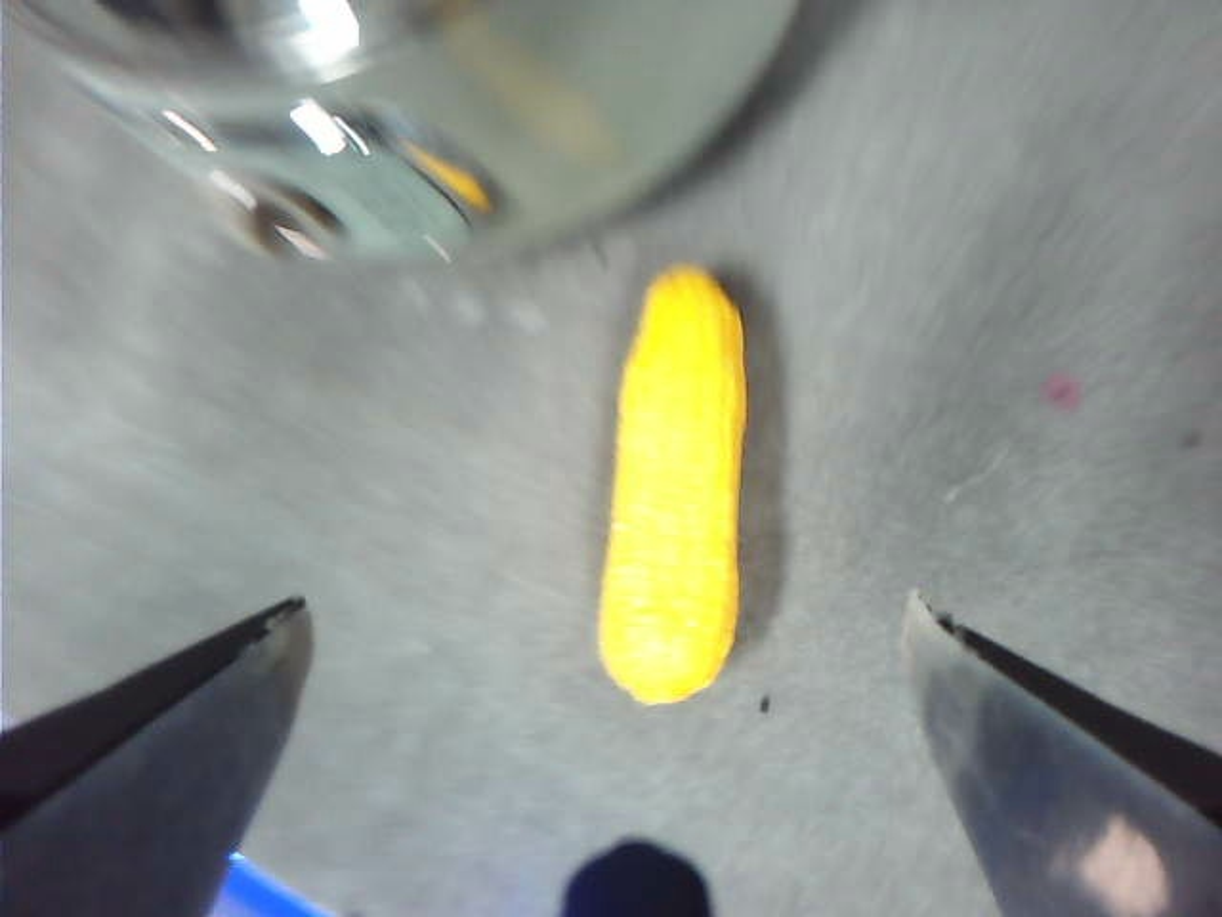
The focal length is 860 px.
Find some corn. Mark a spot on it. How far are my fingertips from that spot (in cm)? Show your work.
Where the fingertips would meet: at (625, 621), depth ≈ 13.4 cm
Corn: at (673, 484), depth ≈ 26.3 cm
Forward = object depth − fingertip depth = 26.3 − 13.4 = 12.9 cm
Right of the fingertips ≈ 1.4 cm
Down from the fingertips ≈ -1.7 cm
Distance = √(forward² + right² + down²) = √(12.9² + 1.4² + (-1.7)²) = 13.1 cm
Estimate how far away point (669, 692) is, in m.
0.26
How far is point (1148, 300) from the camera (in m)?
0.26
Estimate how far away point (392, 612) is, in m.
0.32
